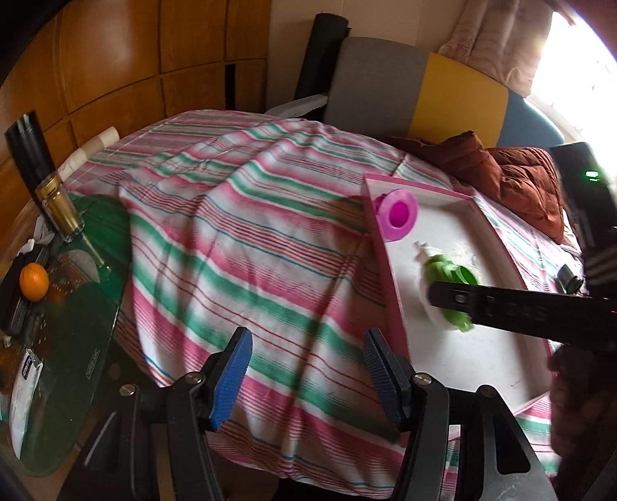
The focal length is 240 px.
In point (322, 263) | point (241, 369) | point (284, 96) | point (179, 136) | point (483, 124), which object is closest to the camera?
point (241, 369)

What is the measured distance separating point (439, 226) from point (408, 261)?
97mm

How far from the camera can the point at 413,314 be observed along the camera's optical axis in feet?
0.624

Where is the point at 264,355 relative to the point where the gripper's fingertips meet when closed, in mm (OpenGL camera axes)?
(-30, -27, -31)

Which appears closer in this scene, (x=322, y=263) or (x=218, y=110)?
(x=322, y=263)

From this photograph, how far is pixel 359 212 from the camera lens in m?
0.280

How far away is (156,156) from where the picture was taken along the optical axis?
0.358m

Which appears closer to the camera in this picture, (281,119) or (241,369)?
(241,369)

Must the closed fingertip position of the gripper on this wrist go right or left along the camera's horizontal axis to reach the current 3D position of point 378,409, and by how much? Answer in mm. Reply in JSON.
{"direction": "right", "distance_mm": 50}

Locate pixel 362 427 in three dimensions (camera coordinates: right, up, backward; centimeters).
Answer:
(3.8, -10.7, -13.1)

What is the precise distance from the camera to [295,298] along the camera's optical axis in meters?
0.195

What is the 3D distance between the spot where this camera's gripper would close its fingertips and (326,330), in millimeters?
43

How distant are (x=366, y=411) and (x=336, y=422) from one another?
22mm

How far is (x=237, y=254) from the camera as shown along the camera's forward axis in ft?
0.729

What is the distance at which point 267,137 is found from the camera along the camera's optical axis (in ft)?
1.334

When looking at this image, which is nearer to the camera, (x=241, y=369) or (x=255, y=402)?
(x=241, y=369)

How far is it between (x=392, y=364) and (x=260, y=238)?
0.616 ft

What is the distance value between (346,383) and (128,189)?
384 millimetres

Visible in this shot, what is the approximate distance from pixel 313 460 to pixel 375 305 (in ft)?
0.439

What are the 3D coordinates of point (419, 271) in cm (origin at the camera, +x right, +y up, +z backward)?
(11.4, -0.2, -22.2)

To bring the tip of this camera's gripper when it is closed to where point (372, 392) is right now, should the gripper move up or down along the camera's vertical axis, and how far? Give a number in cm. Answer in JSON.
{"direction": "down", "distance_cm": 5.2}

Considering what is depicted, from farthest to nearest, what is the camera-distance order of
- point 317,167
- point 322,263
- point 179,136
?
point 179,136, point 317,167, point 322,263

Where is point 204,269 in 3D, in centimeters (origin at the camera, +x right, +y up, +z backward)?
(-9.0, 0.0, -19.7)

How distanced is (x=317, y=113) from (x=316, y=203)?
878 millimetres

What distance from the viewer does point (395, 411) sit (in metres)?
0.066

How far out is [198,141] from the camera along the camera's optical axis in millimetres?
409

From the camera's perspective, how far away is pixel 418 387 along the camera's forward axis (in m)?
0.069
